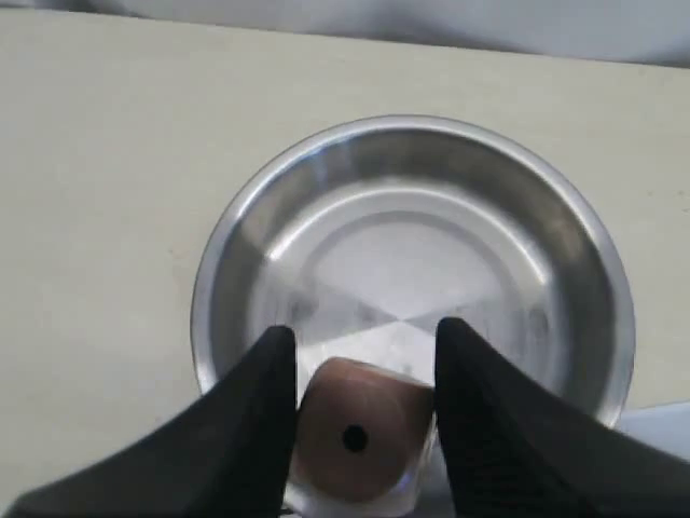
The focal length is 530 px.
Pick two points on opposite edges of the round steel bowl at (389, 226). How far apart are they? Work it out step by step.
Actual size: about 17.8 cm
Opposite edges: (207, 245), (625, 279)
Apparent size = sqrt((625 - 207)^2 + (279 - 245)^2) = 419 px
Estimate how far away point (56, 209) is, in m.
0.302
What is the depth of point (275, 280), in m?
0.273
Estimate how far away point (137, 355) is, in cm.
26.9
